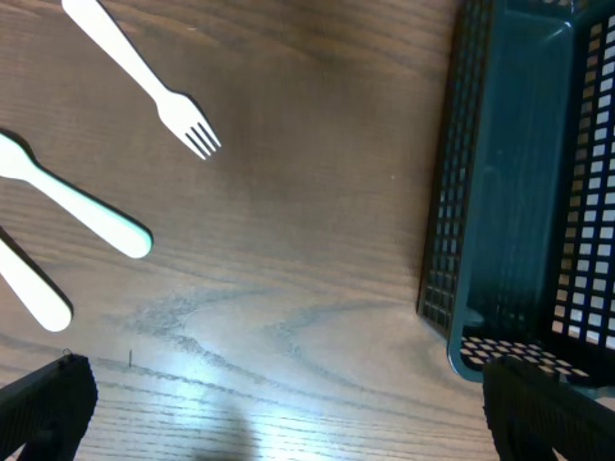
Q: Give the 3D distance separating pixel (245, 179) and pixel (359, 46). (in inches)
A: About 5 in.
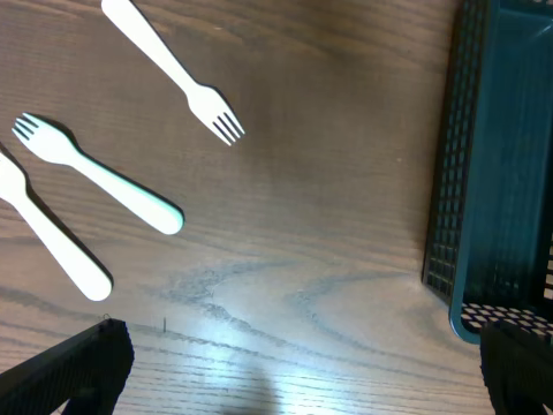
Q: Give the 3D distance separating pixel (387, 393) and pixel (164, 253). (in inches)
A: About 9 in.
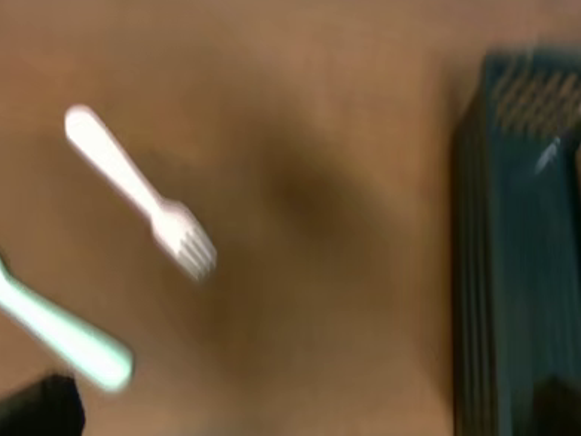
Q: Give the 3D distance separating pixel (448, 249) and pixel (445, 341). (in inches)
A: About 3 in.
